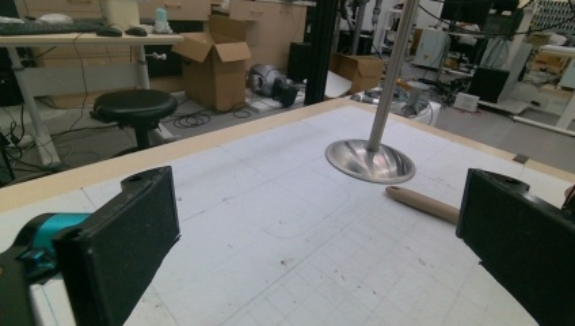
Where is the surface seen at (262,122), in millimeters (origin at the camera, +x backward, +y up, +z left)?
(-608, 83, 52)

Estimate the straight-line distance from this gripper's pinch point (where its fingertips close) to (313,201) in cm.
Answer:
27.7

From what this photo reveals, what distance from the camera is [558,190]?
1.573ft

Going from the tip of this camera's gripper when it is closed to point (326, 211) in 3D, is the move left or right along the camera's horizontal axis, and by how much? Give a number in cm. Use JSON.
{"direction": "right", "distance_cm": 3.9}

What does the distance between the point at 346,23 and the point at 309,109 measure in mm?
3000

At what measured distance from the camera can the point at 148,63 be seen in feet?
7.24

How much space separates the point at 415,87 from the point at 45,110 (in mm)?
2480

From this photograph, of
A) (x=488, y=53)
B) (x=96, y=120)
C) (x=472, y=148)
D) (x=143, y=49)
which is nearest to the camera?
(x=472, y=148)

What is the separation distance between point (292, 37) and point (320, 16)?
171.3 cm

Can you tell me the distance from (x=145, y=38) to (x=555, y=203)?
153.6 cm

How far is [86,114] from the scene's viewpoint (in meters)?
1.96

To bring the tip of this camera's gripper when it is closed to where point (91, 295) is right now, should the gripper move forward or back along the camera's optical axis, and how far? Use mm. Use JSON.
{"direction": "back", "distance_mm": 58}

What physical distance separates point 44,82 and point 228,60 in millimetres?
1045

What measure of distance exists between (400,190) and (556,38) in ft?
12.45

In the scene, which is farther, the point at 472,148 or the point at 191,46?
the point at 191,46

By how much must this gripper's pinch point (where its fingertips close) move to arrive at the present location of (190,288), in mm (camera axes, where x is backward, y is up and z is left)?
(-143, -102, 95)

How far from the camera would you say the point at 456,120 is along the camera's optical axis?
262.5cm

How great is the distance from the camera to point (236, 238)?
1.037ft

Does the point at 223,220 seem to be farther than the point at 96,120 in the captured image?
No

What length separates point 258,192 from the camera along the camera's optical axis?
1.288ft

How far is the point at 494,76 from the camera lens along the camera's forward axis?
282.9cm

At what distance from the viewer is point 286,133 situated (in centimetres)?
57.3

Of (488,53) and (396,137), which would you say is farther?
(488,53)

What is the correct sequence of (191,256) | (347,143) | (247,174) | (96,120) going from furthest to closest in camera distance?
(96,120) > (347,143) > (247,174) > (191,256)

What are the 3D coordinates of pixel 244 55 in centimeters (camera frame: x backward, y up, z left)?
(-212.4, 78.0, 31.0)

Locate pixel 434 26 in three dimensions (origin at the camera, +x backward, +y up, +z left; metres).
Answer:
(-3.436, 1.604, -1.727)

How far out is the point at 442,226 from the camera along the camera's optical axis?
0.37 metres
